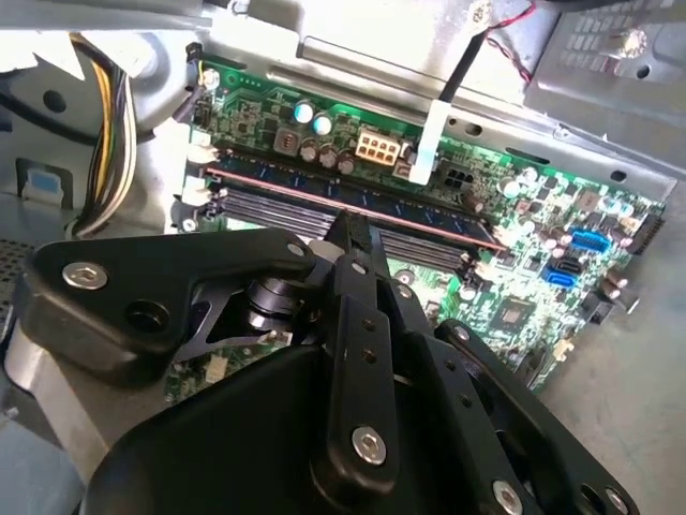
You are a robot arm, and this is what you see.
The spot at 47,239 — depth?
Roughly 8 in.

Give the depth of the spot at 635,52 relative to the camera.
Roughly 5 in.

Camera distance of the spot at 117,114?
Roughly 8 in.

